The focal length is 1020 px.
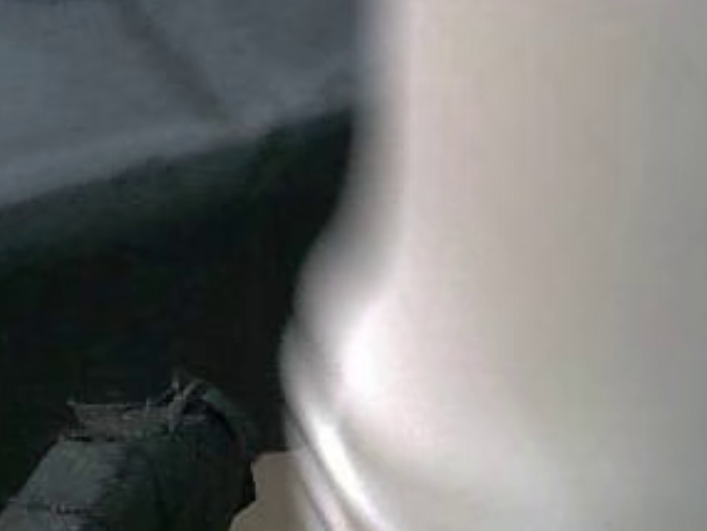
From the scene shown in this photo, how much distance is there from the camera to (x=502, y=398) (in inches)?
2.75

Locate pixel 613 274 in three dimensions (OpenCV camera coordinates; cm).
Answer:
(1.7, 0.1, 6.3)

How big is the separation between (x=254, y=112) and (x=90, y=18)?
0.157ft

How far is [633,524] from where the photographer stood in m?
0.066

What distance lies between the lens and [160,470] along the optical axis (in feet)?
0.269

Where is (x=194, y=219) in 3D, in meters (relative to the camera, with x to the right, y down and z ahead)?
(-0.031, -0.009, 0.204)

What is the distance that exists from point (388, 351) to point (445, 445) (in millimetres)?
10

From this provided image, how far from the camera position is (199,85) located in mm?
217

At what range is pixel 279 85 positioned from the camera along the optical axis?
0.218 m

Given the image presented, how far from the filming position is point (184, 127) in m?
0.208

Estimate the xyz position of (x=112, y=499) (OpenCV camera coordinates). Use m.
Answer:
(-0.018, 0.017, 0.076)

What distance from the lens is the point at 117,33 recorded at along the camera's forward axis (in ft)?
0.749

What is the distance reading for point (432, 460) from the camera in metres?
0.076

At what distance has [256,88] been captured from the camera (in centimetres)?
21.7
